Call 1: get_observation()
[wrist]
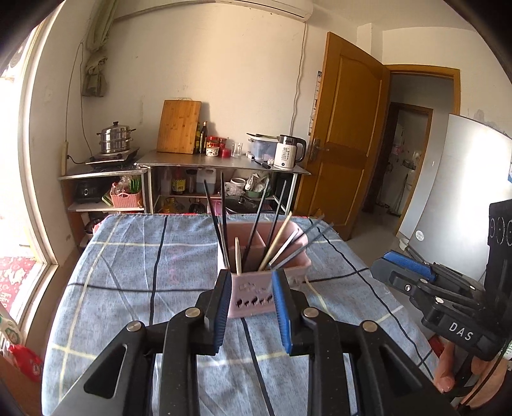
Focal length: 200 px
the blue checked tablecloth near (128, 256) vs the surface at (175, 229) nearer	blue checked tablecloth near (128, 256)
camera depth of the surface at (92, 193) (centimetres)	107.7
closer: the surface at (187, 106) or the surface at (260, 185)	surface at (187, 106)
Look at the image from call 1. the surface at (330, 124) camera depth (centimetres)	131.8
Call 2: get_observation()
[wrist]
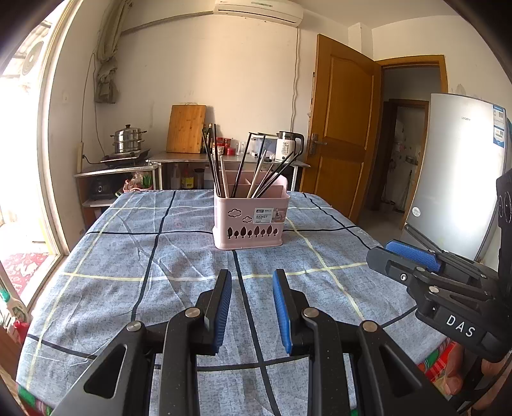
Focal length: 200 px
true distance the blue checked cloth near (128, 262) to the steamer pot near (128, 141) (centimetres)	131.1
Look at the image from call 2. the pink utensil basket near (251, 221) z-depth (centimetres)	38.9
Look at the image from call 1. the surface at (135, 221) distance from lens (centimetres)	52.0
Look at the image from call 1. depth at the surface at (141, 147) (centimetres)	135.8
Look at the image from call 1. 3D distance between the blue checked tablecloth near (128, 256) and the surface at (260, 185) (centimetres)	138.8
